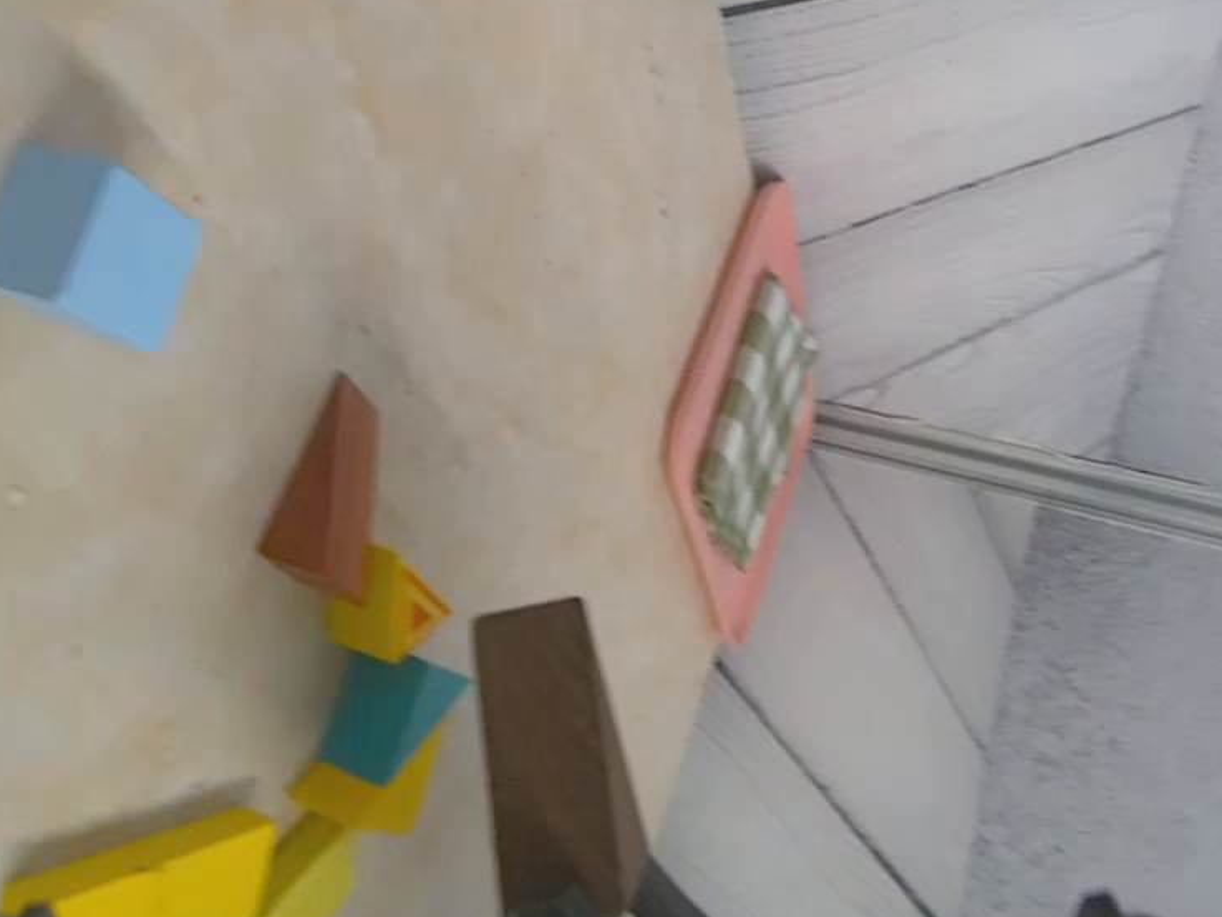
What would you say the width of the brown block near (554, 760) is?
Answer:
2.9 centimetres
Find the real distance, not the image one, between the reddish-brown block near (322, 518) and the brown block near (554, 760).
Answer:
12.8 centimetres
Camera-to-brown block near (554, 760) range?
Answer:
23.4 centimetres
